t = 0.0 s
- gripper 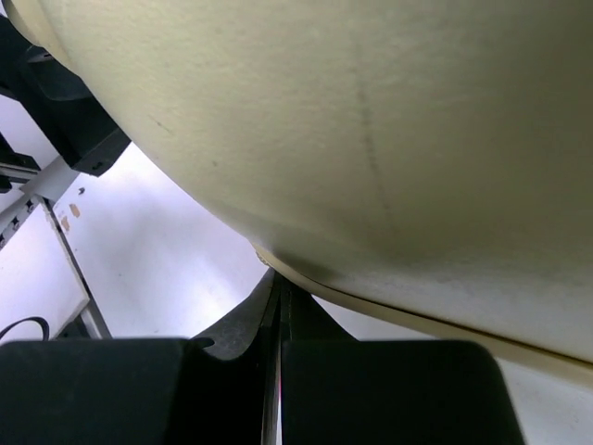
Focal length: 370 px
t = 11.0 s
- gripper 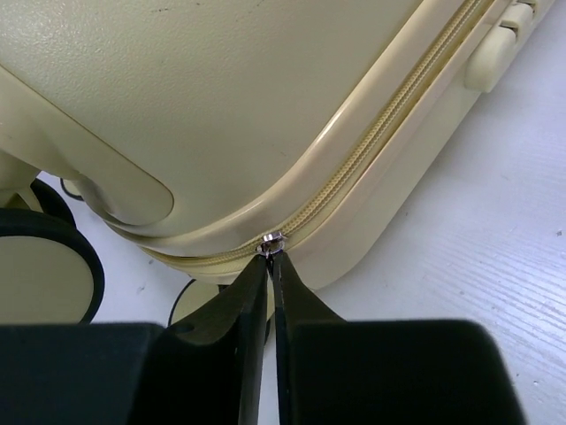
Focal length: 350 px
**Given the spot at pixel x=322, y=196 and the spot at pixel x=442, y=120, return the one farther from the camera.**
spot at pixel x=442, y=120

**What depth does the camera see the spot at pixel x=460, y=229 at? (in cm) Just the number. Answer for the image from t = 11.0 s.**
22.4

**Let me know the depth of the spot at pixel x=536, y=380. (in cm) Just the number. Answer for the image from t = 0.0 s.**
17.5

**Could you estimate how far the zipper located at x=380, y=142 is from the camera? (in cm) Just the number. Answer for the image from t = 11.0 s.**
14.7

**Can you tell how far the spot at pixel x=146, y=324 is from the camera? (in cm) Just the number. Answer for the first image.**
30.7

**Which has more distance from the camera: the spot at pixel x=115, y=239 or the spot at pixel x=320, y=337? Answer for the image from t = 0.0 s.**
spot at pixel x=115, y=239

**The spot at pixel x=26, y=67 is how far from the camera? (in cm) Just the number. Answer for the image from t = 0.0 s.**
16.0

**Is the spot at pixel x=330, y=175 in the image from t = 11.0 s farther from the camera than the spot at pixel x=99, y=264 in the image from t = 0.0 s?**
No.

